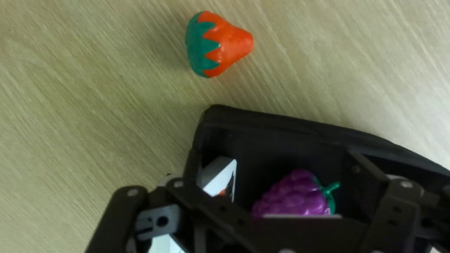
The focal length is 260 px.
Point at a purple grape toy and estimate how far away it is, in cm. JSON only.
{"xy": [297, 197], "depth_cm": 19.6}
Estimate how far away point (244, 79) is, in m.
0.215
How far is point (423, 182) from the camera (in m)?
0.209
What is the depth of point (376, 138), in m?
0.218
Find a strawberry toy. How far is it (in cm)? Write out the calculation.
Pixel: (219, 43)
Edges: (198, 74), (228, 22)
Apparent span = √((228 - 198)² + (74 - 22)²) = 60 px
Actual span ≈ 4.0 cm
Depth = focal length × actual span / apparent span = 260 × 4.0 / 60 = 17.3 cm
